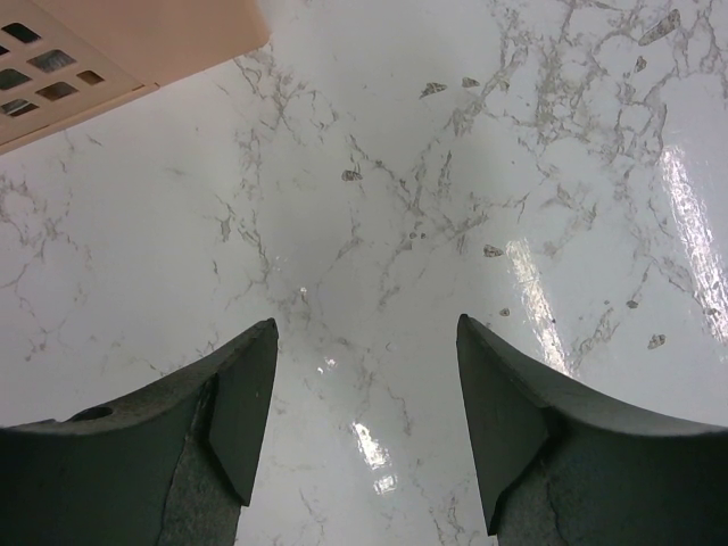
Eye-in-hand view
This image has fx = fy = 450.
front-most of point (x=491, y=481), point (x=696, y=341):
Point (x=491, y=481).
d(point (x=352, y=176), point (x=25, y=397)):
21.4 centimetres.
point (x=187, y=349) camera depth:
24.0 centimetres.
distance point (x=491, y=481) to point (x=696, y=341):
20.3 centimetres.
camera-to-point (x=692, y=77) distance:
23.6 centimetres.
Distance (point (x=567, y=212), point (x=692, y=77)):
9.8 centimetres.
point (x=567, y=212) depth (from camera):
23.9 centimetres.
